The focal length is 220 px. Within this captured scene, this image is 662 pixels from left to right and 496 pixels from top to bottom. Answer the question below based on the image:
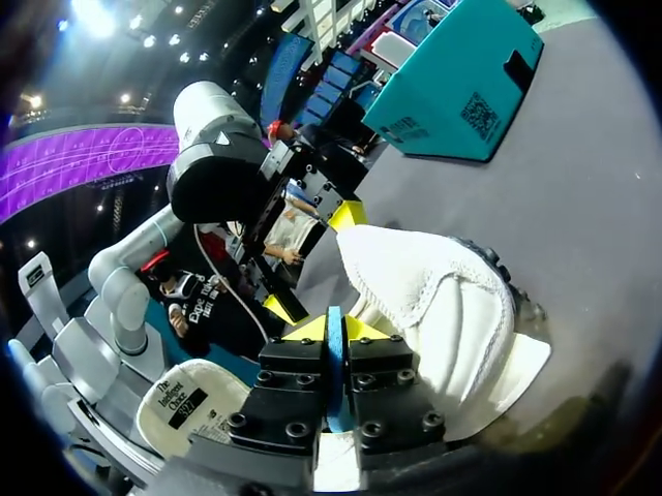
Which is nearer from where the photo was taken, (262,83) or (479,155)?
(479,155)

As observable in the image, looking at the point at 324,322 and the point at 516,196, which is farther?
the point at 516,196

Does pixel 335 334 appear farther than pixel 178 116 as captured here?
No

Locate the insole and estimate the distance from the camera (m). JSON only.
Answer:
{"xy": [334, 364], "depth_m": 0.083}

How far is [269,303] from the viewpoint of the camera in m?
0.186

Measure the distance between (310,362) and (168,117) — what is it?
21.049ft

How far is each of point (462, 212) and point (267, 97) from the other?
7.176 m

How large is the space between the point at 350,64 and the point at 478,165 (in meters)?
6.842

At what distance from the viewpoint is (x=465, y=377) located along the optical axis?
0.063 meters

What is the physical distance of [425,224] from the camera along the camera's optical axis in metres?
0.268

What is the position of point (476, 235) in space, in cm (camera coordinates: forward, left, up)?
(17.2, -12.9, 0.3)

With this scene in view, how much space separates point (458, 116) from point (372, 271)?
0.668ft

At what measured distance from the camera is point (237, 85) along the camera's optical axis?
195.80 inches

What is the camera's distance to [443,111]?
0.179 m

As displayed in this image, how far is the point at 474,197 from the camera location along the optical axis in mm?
199

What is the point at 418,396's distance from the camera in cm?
5.4

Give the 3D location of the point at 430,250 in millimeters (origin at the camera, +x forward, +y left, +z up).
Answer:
(83, -39, -5)

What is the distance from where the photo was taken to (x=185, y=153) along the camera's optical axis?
0.129 metres
